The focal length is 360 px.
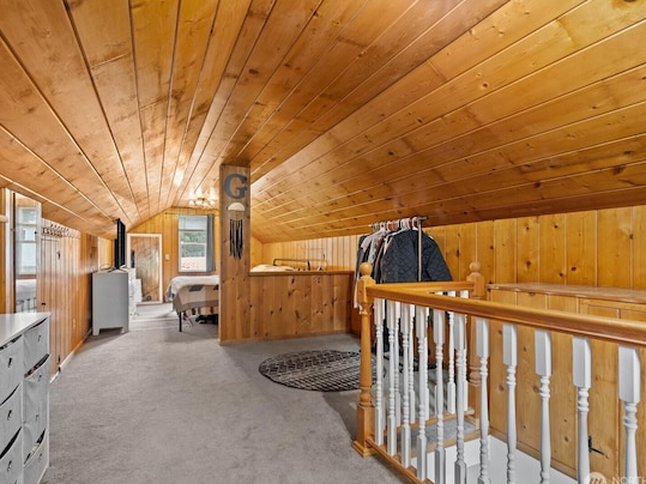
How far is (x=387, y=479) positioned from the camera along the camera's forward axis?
5.52 feet

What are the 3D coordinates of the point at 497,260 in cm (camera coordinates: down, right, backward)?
(14, 134, -278)

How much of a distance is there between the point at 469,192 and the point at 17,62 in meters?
2.53

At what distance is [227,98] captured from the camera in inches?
83.7

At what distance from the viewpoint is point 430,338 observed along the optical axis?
137 inches

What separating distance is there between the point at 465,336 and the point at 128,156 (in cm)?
246

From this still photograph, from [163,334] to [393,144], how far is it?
377 centimetres

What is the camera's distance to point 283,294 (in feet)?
14.4

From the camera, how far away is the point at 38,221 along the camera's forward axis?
2.39m

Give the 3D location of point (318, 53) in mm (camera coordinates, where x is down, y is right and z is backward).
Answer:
(-891, -26, -1693)

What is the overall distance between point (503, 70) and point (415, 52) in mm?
404

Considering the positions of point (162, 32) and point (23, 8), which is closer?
point (23, 8)

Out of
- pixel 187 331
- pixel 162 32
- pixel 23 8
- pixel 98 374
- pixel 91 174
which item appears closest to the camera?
pixel 23 8

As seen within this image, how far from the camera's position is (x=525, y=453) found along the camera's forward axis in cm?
205

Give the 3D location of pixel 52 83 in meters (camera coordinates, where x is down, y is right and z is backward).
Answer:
(-0.56, -0.96, -1.23)

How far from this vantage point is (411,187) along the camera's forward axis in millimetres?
2917

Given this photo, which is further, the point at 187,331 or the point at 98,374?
the point at 187,331

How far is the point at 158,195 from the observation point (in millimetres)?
5139

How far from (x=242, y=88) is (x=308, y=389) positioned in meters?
2.15

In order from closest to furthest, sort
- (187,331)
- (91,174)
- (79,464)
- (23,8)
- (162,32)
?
(23,8), (162,32), (79,464), (91,174), (187,331)

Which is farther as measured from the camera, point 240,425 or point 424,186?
point 424,186

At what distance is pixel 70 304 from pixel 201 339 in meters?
1.45

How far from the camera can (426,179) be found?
2718 mm
